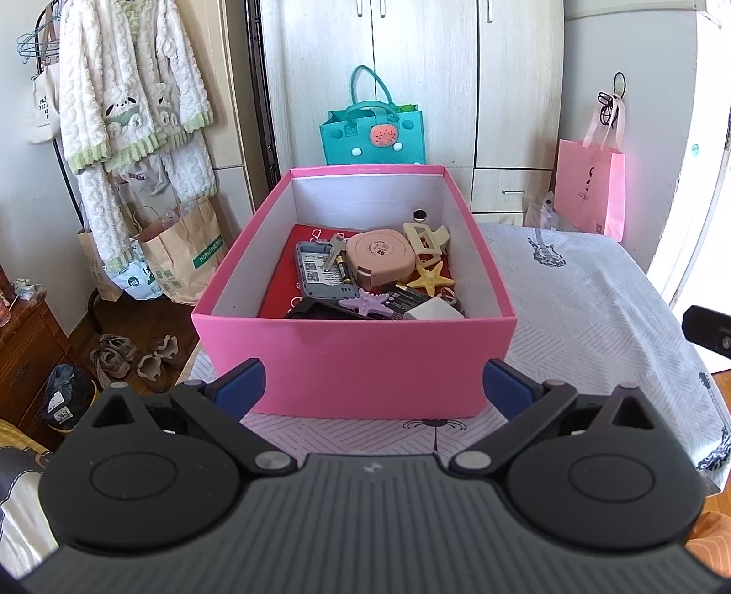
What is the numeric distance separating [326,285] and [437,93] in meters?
0.98

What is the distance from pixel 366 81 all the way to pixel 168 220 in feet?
2.90

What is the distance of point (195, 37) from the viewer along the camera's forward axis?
35.62 inches

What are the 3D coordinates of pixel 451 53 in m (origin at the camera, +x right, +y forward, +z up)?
(0.269, 0.946, 0.778)

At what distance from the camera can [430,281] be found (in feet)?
1.26

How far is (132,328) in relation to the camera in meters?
1.30

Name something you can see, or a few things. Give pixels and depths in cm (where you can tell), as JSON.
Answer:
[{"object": "key", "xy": [333, 255], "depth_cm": 40.0}, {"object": "purple starfish", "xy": [368, 303], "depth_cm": 34.6}, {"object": "round pink case", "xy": [378, 257], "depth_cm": 38.2}, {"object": "yellow starfish", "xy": [432, 276], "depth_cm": 38.7}, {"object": "grey phone shell", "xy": [315, 270], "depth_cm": 38.3}, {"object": "white block", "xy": [434, 313]}]

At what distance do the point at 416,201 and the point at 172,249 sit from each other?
96.0cm

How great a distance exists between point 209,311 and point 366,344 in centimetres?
11.7

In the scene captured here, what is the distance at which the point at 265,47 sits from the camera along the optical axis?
89.8 cm

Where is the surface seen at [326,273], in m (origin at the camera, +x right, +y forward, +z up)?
(-0.050, 0.381, 0.010)

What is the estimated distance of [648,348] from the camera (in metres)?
0.30

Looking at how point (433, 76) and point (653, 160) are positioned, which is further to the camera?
point (433, 76)

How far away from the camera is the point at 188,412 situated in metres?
0.07

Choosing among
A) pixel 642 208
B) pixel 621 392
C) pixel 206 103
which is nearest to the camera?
pixel 621 392

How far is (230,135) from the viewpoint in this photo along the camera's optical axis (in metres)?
1.18

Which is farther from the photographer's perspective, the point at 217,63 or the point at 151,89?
the point at 217,63

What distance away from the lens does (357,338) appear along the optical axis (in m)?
0.21
